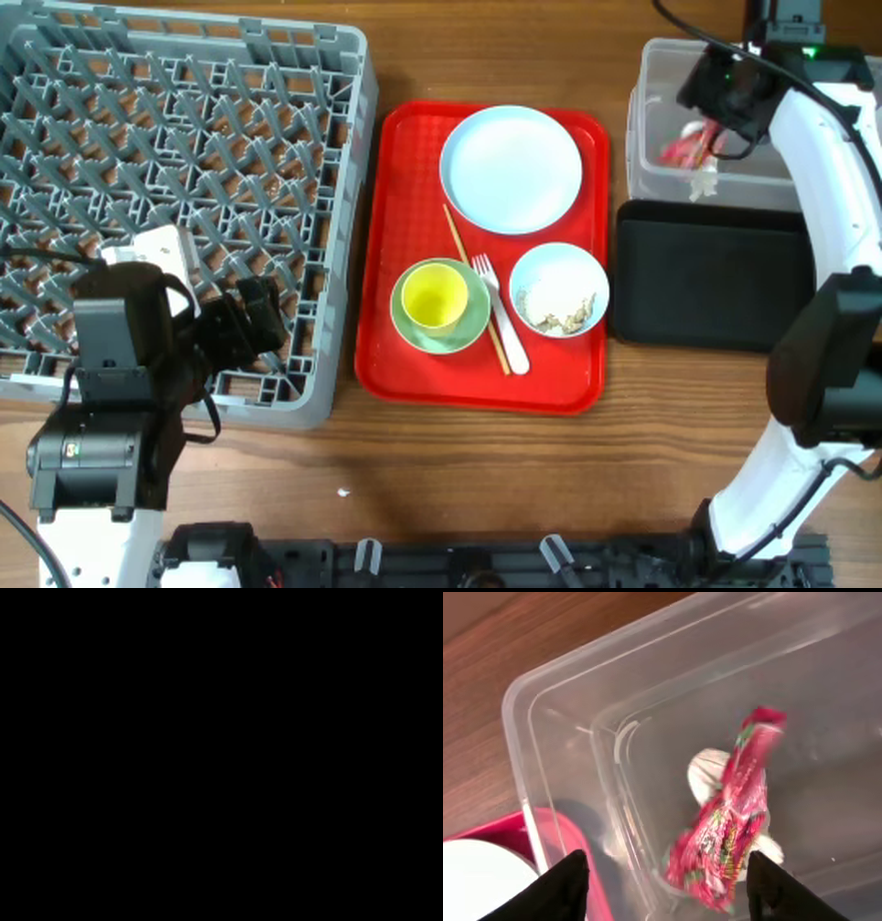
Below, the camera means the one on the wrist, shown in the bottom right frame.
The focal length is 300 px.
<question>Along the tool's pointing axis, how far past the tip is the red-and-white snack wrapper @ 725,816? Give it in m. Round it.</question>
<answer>About 0.07 m.</answer>
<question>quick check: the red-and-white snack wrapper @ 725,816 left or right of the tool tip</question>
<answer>Right.</answer>
